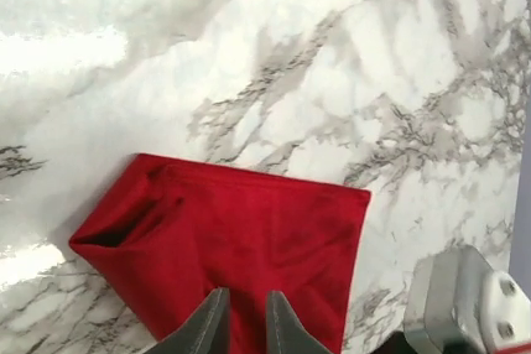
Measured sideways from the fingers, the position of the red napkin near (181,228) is 0.035 meters to the left.
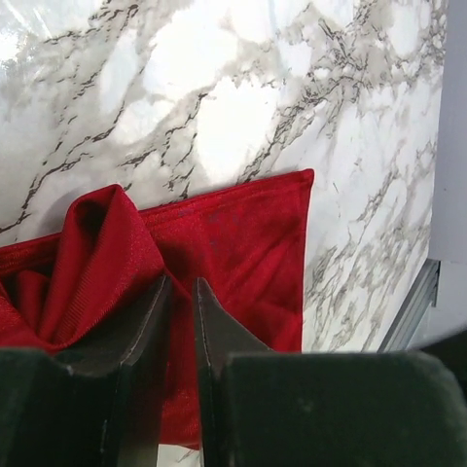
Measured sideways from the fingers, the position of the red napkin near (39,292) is 0.040 meters to the left.
